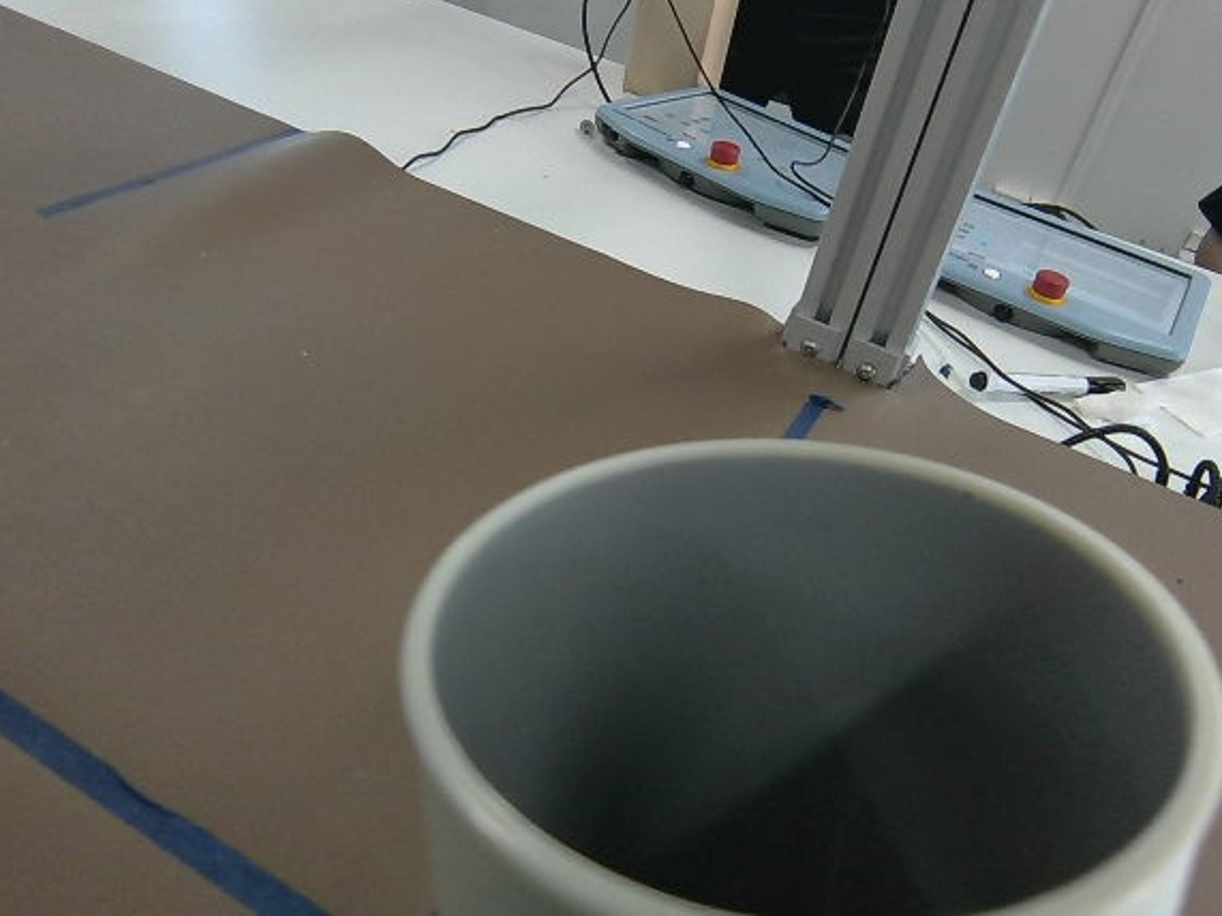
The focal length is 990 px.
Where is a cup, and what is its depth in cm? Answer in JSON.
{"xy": [767, 679], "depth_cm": 14.8}
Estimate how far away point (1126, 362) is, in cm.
83.7
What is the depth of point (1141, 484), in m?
0.52
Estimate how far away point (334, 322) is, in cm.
49.5
